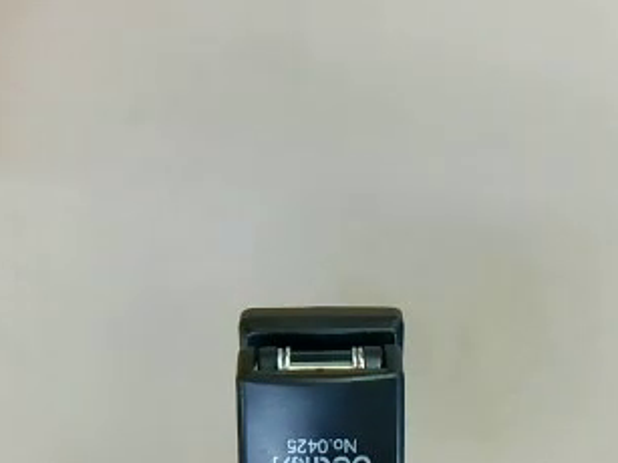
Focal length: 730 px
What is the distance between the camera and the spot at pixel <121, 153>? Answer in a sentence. The range from the camera to the spot at pixel <121, 153> is 37.5cm.
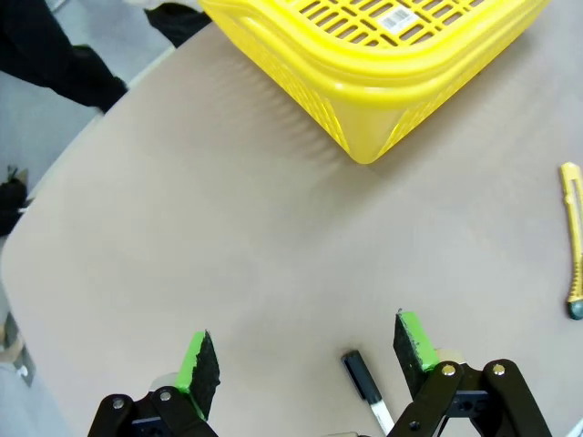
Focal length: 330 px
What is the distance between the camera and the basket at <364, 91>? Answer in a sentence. The range from the camera to the basket at <364, 91> is 8.9cm.
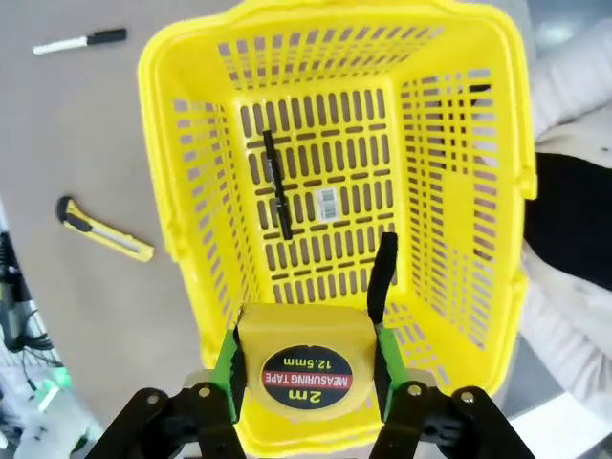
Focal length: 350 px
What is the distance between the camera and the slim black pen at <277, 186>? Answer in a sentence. The range from the camera to the slim black pen at <277, 186> is 37.6cm.
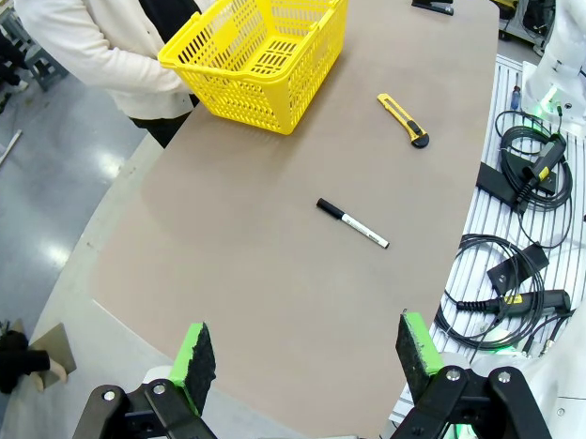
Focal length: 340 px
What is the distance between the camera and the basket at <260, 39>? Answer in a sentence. The range from the camera to the basket at <260, 39> is 73.4cm.
